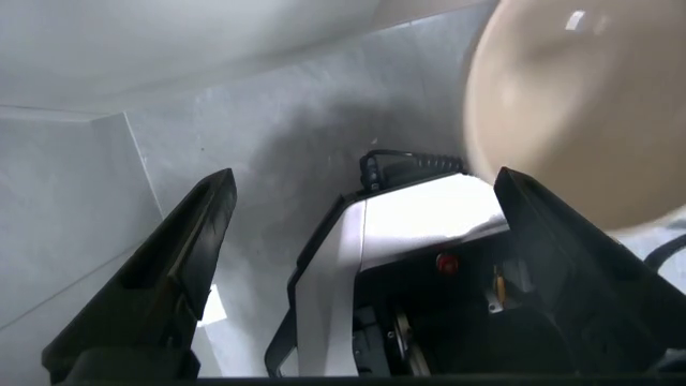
**Of the two, point x=78, y=251 and point x=458, y=310, which one is farther back? Answer in JSON.**
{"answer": "point x=458, y=310"}

**Based on this photo, what's the distance between point x=49, y=286 and point x=458, y=310? Use inches. Answer in JSON.**
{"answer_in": 20.0}

**How far from the camera would you say point x=371, y=290 is? Use inches. Answer in JSON.**
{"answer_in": 18.8}

**I'm trying to figure out if point x=251, y=233 or point x=401, y=208 is closer to the camera. Which? Answer in JSON.**
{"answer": "point x=401, y=208"}

**When you look at this photo, can you tell me which of the two, point x=5, y=360 or point x=49, y=286, is positioned farther away from the camera that took it? Answer in JSON.**
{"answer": "point x=49, y=286"}

